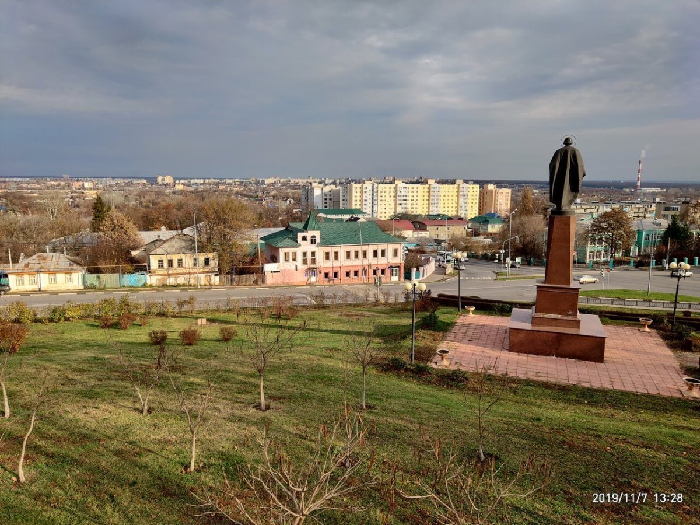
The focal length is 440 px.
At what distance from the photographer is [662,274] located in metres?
39.2

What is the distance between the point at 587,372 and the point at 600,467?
280 inches

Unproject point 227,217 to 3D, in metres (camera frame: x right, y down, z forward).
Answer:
(-11.07, -4.09, 39.53)

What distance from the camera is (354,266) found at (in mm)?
41531

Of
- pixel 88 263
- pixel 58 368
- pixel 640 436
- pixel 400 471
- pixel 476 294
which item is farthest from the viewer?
pixel 88 263

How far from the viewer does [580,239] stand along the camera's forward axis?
52.2 m

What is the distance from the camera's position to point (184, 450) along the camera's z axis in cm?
740

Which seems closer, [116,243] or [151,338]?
[151,338]

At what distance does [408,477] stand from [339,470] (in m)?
1.09

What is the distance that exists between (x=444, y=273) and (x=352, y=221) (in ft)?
36.0

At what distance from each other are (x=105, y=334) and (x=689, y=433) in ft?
62.8

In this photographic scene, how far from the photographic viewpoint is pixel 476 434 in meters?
8.41

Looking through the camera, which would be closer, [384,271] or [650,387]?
[650,387]

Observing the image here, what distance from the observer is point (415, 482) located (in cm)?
656

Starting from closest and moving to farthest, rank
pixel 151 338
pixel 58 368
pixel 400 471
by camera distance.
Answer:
pixel 400 471
pixel 58 368
pixel 151 338

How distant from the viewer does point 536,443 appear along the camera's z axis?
823 cm

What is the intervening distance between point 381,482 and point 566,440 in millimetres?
4567

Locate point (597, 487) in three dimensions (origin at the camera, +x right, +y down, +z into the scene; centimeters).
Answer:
(380, 345, 670)

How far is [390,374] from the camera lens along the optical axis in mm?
13055

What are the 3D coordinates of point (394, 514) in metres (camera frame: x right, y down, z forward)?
(0.59, 3.39, 5.86)

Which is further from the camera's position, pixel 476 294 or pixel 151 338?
pixel 476 294

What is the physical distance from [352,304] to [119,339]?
524 inches

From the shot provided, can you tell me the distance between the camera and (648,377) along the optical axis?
1324 centimetres
